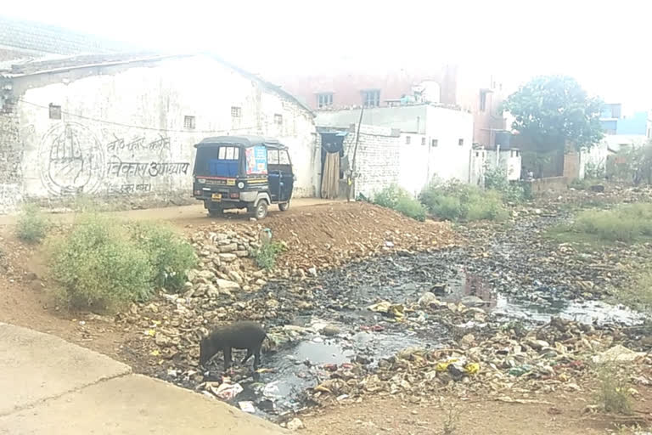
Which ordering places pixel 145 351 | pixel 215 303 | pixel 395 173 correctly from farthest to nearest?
pixel 395 173 > pixel 215 303 > pixel 145 351

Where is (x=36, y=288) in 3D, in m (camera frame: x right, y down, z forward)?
(-4.62, 1.13, 9.23)

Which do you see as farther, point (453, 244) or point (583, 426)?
point (453, 244)

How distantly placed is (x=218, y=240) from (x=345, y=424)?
8475 millimetres

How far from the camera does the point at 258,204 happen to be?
14.8 metres

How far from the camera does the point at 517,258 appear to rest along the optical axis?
653 inches

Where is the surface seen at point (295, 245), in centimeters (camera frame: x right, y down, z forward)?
(-77, 73, 1483)

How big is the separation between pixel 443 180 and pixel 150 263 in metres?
19.2

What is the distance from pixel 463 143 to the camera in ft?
95.9

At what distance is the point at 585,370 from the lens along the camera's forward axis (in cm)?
676

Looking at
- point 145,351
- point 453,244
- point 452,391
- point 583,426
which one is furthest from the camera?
point 453,244

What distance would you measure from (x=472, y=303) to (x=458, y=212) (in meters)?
12.3

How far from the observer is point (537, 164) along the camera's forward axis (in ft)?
116

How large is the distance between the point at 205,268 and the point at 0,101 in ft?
20.0

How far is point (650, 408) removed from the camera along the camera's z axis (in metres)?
5.15

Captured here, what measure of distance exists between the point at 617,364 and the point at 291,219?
1035 cm

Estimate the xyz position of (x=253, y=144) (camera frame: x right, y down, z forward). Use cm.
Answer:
(-177, -177, 1412)

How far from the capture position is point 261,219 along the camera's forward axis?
1498cm

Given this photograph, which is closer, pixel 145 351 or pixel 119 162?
pixel 145 351

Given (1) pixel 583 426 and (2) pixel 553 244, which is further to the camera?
(2) pixel 553 244

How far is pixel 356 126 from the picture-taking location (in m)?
22.7

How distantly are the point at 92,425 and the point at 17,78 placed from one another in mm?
11346

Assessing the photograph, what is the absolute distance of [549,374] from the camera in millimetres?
6719
